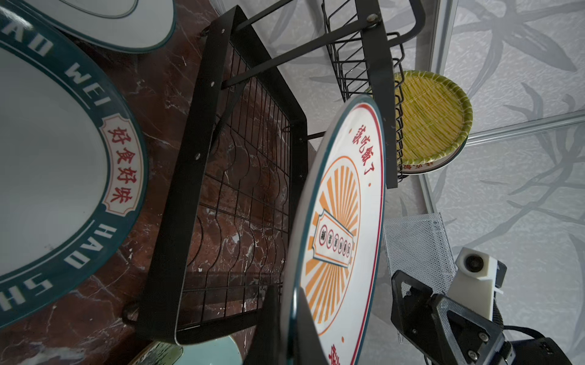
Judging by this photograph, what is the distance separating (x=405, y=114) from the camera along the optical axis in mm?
367

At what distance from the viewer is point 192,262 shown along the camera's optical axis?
256 mm

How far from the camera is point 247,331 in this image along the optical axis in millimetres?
324

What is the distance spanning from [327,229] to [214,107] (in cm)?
18.4

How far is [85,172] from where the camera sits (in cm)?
17.1

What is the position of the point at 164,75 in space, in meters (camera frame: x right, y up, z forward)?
(-0.161, 0.128, 0.261)

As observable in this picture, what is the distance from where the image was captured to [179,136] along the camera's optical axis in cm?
26.6

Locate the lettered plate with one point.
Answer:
(47,158)

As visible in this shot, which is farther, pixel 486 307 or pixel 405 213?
pixel 405 213

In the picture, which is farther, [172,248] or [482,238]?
[482,238]

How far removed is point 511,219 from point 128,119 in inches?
38.88

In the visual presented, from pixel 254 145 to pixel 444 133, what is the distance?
0.335m

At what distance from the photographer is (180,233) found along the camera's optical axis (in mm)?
183

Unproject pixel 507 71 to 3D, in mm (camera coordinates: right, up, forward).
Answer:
(563, 269, 532)

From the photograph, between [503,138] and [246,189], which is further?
[503,138]

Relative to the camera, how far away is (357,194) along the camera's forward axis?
0.636 ft

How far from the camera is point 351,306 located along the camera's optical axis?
18.7 centimetres

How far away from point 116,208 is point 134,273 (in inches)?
2.53
